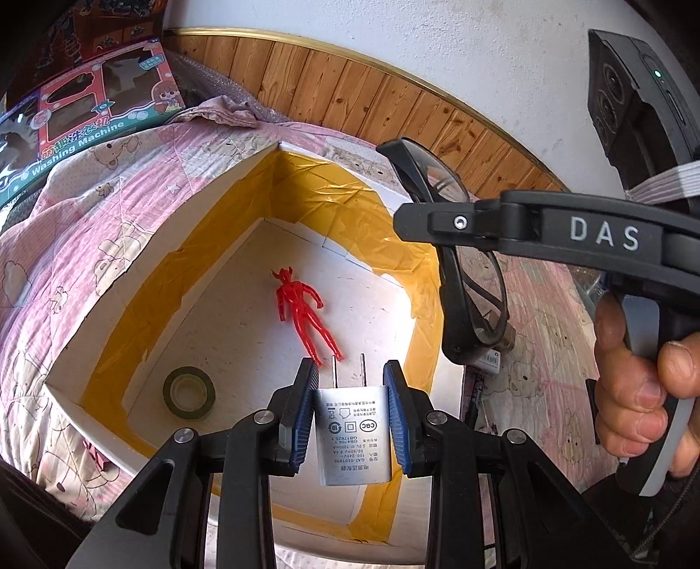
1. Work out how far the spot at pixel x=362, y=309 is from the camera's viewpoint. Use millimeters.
307 mm
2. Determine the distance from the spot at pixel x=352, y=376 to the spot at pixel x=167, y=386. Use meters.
0.174 m
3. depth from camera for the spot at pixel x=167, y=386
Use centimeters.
17.7 cm
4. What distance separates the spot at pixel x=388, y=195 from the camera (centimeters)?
26.3 cm
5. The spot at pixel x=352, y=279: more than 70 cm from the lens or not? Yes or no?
no
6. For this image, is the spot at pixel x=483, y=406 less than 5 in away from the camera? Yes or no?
no
